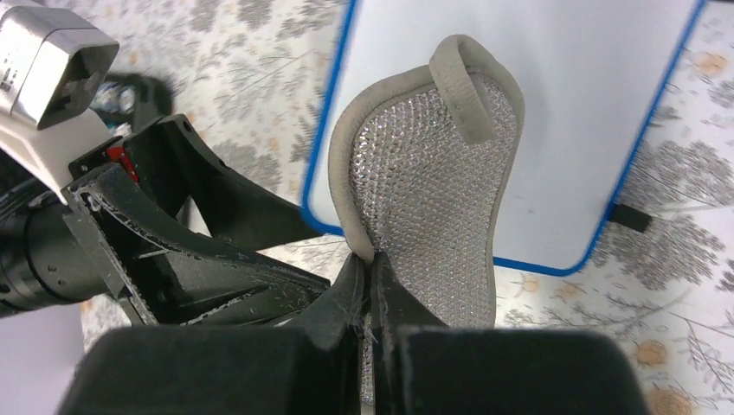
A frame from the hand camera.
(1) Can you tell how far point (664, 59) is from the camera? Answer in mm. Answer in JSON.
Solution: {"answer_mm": 251}
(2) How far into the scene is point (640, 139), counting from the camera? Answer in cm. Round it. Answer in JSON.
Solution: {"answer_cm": 26}
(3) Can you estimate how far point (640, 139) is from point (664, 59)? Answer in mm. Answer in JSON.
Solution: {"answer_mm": 54}
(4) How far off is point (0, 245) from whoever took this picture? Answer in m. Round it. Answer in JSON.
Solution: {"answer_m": 0.18}
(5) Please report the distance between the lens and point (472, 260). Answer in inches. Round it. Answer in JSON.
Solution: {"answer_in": 6}
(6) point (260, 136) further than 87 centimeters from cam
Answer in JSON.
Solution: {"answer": false}
